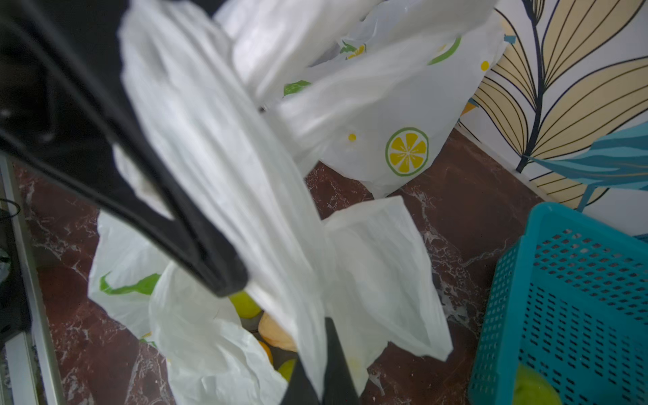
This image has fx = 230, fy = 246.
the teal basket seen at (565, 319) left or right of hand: right
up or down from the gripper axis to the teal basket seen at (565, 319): down
